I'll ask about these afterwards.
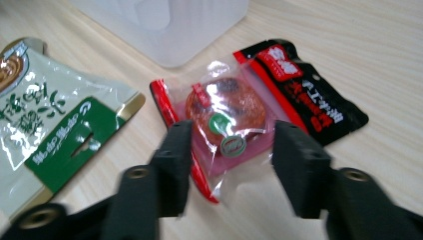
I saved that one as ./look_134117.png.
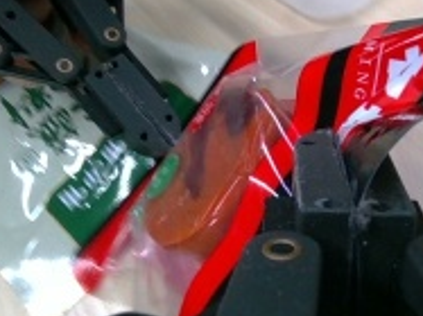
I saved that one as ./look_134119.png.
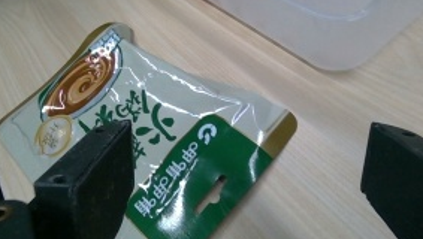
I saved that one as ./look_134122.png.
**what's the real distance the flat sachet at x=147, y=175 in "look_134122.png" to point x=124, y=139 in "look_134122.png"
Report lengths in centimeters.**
Around 9.7 cm.

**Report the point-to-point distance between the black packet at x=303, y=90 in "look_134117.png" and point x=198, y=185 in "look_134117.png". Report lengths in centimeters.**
Around 11.6 cm.

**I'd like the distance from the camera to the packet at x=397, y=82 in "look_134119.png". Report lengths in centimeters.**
Around 9.0 cm.

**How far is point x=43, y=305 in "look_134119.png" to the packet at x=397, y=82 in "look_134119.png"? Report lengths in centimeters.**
Around 15.4 cm.

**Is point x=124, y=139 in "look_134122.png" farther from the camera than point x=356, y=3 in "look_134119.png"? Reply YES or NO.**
NO.

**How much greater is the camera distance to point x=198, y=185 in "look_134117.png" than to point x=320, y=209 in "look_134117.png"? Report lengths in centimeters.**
Around 7.5 cm.

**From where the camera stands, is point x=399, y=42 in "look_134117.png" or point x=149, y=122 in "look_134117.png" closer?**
Point x=149, y=122 in "look_134117.png".

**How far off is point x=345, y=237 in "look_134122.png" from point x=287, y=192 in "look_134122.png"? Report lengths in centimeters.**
Around 3.3 cm.

